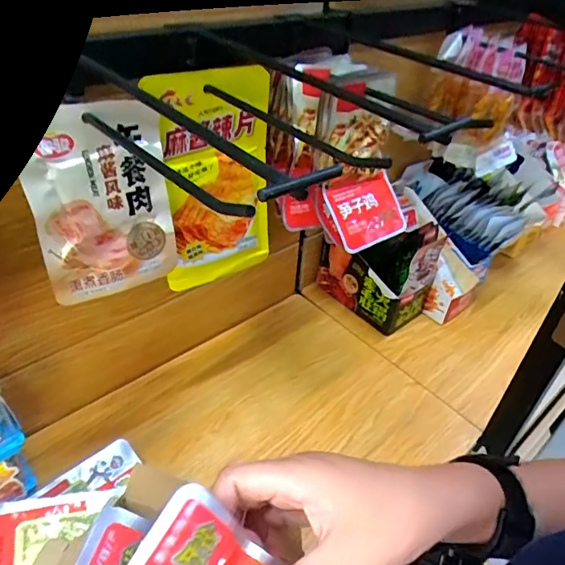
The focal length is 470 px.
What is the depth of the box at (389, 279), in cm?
65.4
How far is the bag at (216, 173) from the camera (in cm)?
41.7
